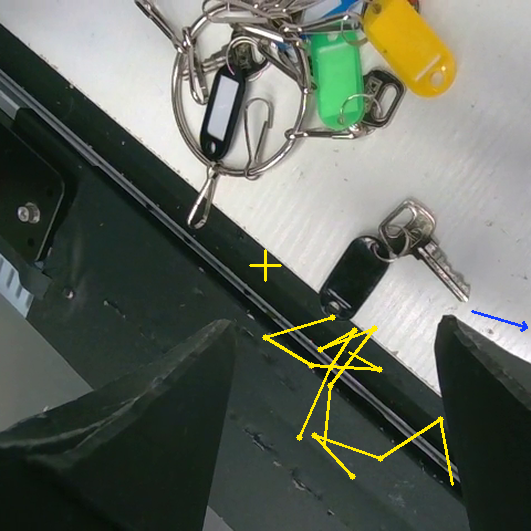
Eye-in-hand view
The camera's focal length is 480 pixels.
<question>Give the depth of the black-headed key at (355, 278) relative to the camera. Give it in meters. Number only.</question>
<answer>0.232</answer>
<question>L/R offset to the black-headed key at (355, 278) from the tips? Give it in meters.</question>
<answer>0.010 to the right</answer>
